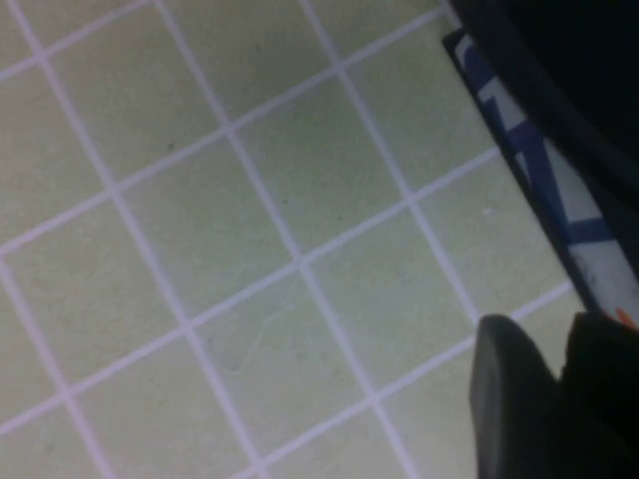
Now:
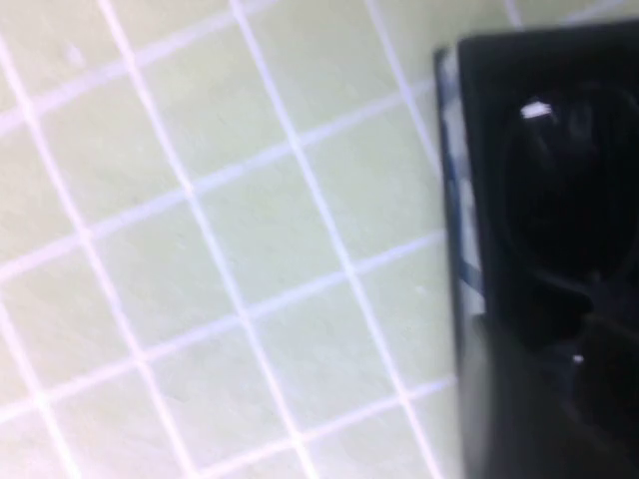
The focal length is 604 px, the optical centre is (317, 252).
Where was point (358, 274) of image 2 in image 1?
[420, 202]
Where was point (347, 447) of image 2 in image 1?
[431, 398]
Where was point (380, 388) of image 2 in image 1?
[457, 327]
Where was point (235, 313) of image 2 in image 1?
[290, 261]
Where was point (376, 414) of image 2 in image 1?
[459, 356]
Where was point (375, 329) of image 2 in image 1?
[446, 261]
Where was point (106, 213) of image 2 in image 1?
[137, 164]
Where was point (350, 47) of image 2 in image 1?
out of view
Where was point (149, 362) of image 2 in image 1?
[198, 329]
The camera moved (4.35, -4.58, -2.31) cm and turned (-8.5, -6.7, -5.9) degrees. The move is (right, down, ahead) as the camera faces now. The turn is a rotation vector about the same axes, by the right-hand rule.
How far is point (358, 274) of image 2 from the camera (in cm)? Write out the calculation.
Same point in image 1: (420, 202)
Lens distortion: small
With the camera's turn undone = (420, 202) rotated by (8.5, 6.7, 5.9) degrees = (507, 123)
Parallax in y = 123 - 274 = -151 px
Pixels from centre = 123 - 252 = -129 px
Depth = (focal length × move down - pixels from centre × move ahead) / parallax = (604 × (-4.58) - (-129) × (-2.31)) / (-151) = (-2766.32 - 297.99) / (-151) = -3064.31 / (-151) = 20.3 cm
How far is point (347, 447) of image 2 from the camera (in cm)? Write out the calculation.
Same point in image 1: (431, 398)
Lens distortion: small
With the camera's turn undone = (431, 398) rotated by (8.5, 6.7, 5.9) degrees = (491, 323)
Parallax in x = 491 - 347 = 144 px
Pixels from centre = 491 - 317 = 174 px
Depth = (focal length × move right - pixels from centre × move ahead) / parallax = (604 × 4.35 - 174 × (-2.31)) / 144 = (2627.4 - (-401.94)) / 144 = 3029.34 / 144 = 21.0 cm
